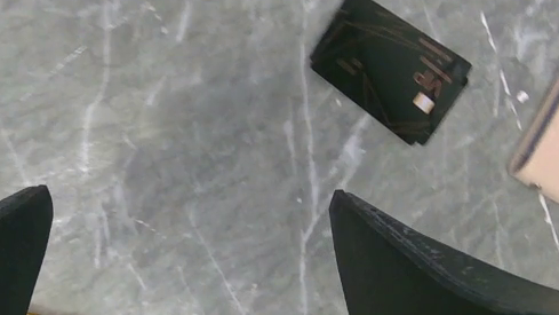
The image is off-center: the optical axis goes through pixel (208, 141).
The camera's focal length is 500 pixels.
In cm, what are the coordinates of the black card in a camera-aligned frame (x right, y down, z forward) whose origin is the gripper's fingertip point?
12.0, -6.7, 16.6
